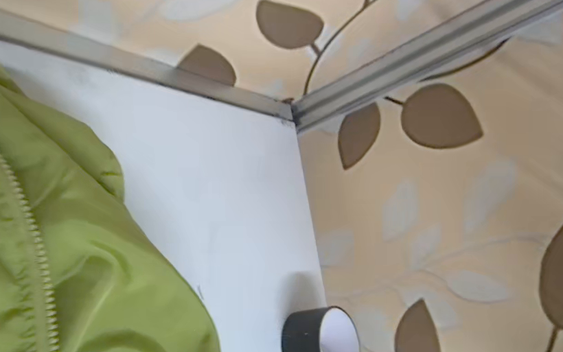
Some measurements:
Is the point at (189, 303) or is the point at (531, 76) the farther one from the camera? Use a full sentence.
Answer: Comparing the point at (531, 76) and the point at (189, 303), the more distant object is the point at (531, 76).
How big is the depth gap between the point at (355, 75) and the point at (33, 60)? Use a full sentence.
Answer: The offset in depth of the point at (355, 75) relative to the point at (33, 60) is 11.6 in.
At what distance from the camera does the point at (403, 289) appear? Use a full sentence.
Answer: The z-distance from the camera to the point at (403, 289) is 24.7 in.
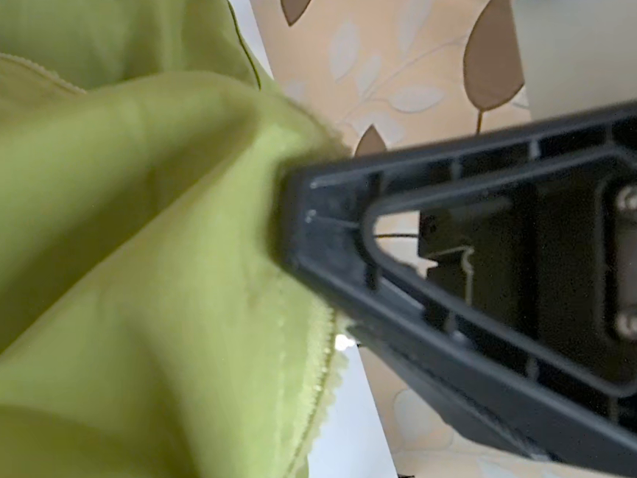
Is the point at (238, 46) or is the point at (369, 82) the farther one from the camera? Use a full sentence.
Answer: Comparing the point at (369, 82) and the point at (238, 46), the more distant object is the point at (369, 82).
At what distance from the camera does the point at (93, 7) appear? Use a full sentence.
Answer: The z-distance from the camera to the point at (93, 7) is 12.0 in.
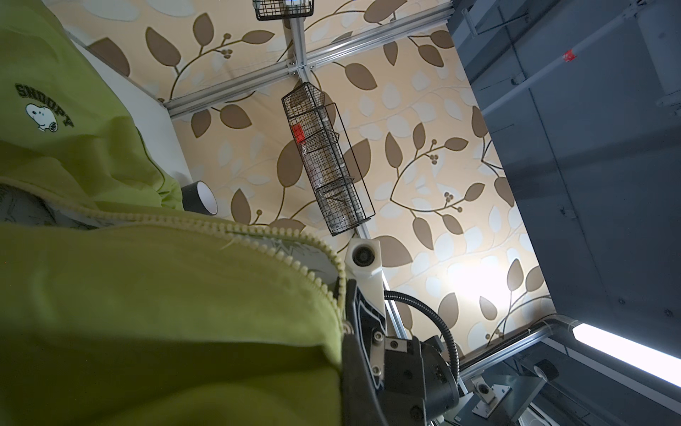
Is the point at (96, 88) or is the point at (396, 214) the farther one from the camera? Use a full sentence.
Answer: Comparing the point at (396, 214) and the point at (96, 88), the more distant object is the point at (396, 214).
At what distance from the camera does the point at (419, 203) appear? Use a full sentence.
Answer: The z-distance from the camera to the point at (419, 203) is 30.5 in.
